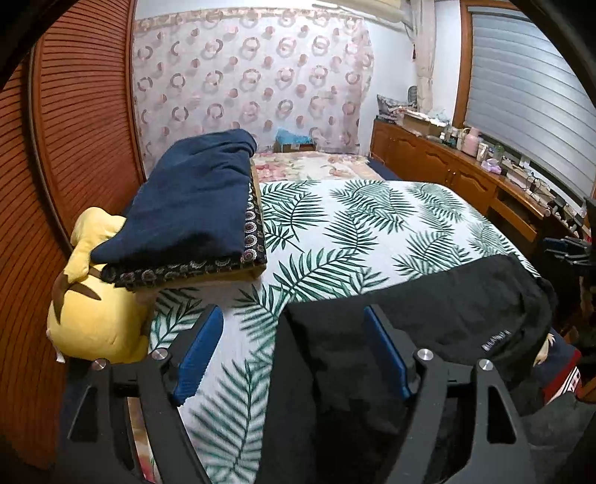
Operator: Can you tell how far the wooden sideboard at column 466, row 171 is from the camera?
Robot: 1135mm.
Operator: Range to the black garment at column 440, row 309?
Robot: 209mm.
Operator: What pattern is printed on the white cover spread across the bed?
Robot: It has a pattern of green fern-like or palm-like leaves.
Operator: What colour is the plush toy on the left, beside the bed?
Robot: Mostly yellow
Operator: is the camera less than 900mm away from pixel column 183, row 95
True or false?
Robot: False.
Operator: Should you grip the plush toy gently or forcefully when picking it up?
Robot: Gently
